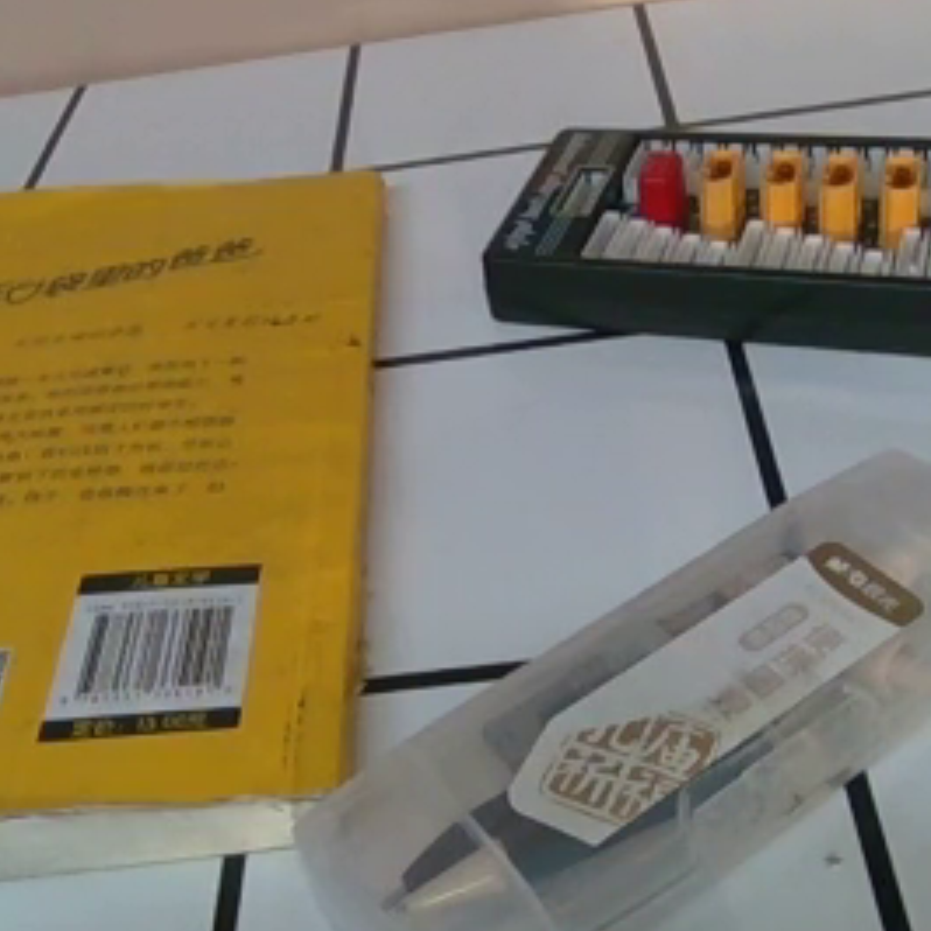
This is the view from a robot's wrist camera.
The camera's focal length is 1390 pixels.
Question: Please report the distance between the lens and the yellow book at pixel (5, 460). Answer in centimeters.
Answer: 29.2

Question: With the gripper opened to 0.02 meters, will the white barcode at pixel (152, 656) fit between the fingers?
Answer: no

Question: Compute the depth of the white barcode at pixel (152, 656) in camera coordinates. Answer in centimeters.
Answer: 24.4

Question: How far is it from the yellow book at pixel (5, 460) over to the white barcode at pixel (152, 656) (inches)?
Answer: 2.9

